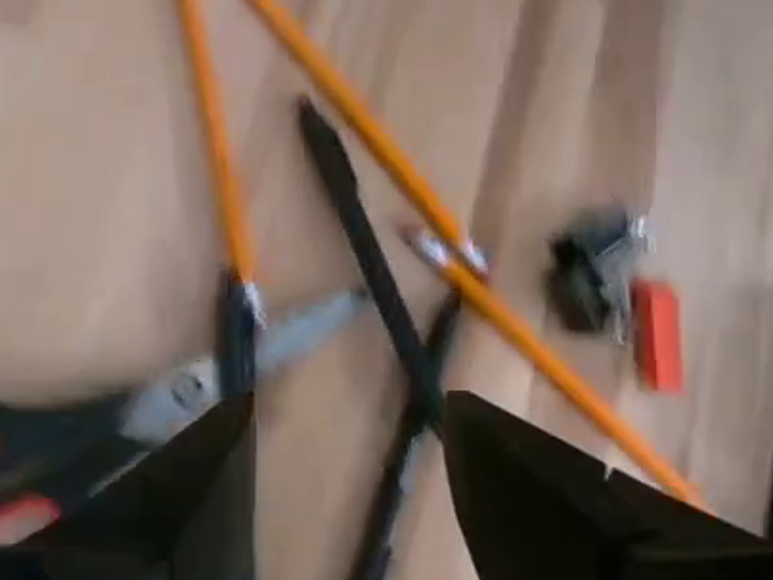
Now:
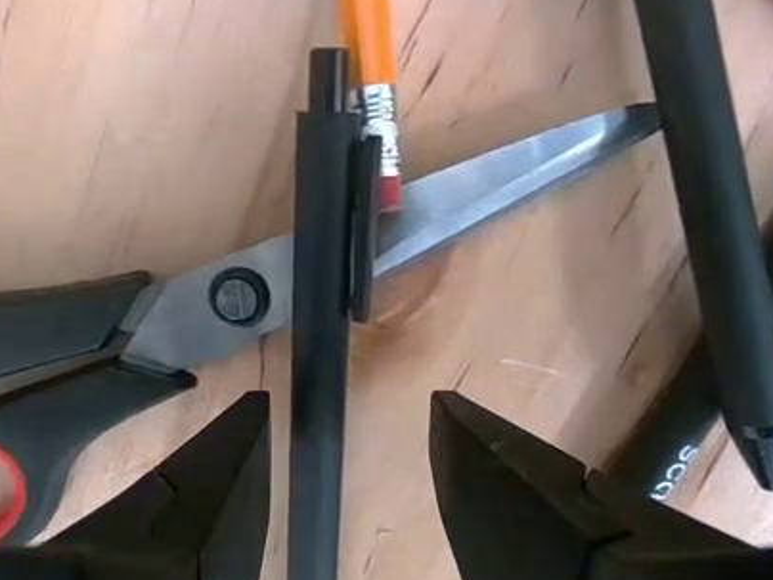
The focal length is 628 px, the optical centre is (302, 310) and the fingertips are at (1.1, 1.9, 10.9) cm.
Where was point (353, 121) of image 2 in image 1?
[240, 300]
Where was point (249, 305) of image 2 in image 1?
[191, 392]
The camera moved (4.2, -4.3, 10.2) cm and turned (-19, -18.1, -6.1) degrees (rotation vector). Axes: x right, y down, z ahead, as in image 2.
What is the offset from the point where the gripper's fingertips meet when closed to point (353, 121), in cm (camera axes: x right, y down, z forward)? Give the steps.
Match in image 1: (240, 300)
Lens distortion: small
Corrected for the turn = (240, 300) rotated by (19, 18.1, 6.1) degrees = (458, 83)
Disparity in x = 458 − 353 = 105 px
Pixels from centre = 458 − 302 = 156 px
Depth = (focal length × move right − pixels from centre × move ahead) / disparity = (628 × 4.2 − 156 × 10.2) / 105 = (2637.6 − 1591.2) / 105 = 1046.4 / 105 = 10.0 cm
Right of the camera = (x − centre x) × depth / focal length = (353 − 302) × 10.0 / 628 = 0.8 cm
Down from the camera = (y − centre y) × depth / focal length = (121 − 310) × 10.0 / 628 = -3.0 cm
From the fingertips = (right, down, depth) − fingertips = (0.8, -3.0, 10.0) − (1.1, 1.9, 10.9) = (-0.3, -4.9, -0.9) cm
Would closing now pinch that exact spot? no
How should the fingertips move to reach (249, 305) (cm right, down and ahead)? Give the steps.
Match in image 1: (191, 392)
Lens distortion: small
Corrected for the turn = (191, 392) rotated by (19, 18.1, 6.1) degrees = (396, 179)
Disparity in x = 396 − 249 = 147 px
Pixels from centre = 396 − 302 = 94 px
Depth = (focal length × move right − pixels from centre × move ahead) / disparity = (628 × 4.2 − 94 × 10.2) / 147 = (2637.6 − 958.8) / 147 = 1678.8 / 147 = 11.4 cm
Right of the camera = (x − centre x) × depth / focal length = (249 − 302) × 11.4 / 628 = -1.0 cm
Down from the camera = (y − centre y) × depth / focal length = (305 − 310) × 11.4 / 628 = -0.1 cm
From the fingertips = (right, down, depth) − fingertips = (-1.0, -0.1, 11.4) − (1.1, 1.9, 10.9) = (-2.1, -2.0, 0.5) cm
Would closing now pinch that exact spot? maybe
